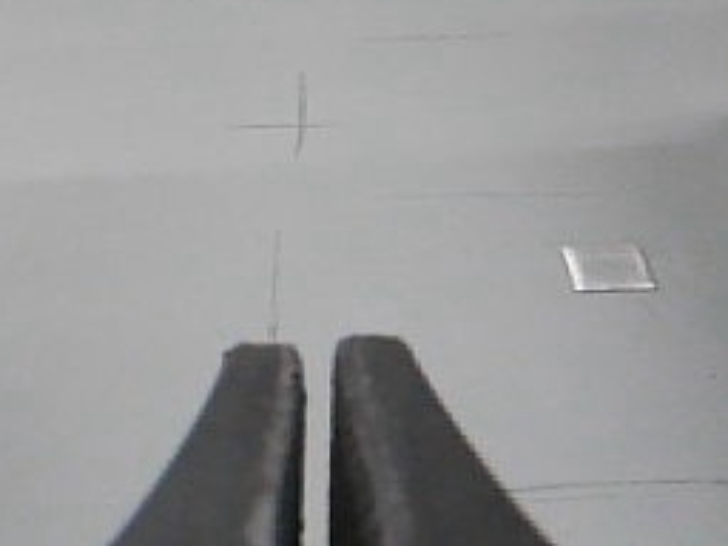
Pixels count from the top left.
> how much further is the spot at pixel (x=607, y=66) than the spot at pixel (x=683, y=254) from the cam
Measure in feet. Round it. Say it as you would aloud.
Two feet.
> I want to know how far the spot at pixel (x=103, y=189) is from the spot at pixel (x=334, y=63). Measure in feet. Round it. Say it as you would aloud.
Two feet.
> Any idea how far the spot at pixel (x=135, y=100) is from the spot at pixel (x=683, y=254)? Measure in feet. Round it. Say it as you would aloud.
Four feet.
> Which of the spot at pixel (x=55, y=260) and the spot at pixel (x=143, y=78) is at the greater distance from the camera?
The spot at pixel (x=143, y=78).
